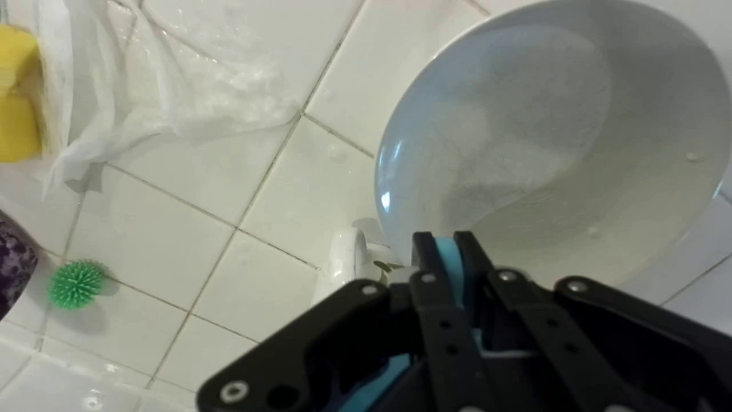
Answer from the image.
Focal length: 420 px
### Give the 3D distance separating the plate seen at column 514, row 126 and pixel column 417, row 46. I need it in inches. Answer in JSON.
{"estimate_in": 3.2}

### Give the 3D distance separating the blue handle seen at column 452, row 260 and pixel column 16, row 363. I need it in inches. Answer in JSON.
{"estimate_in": 18.6}

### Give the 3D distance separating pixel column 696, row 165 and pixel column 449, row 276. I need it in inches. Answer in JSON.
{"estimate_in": 8.5}

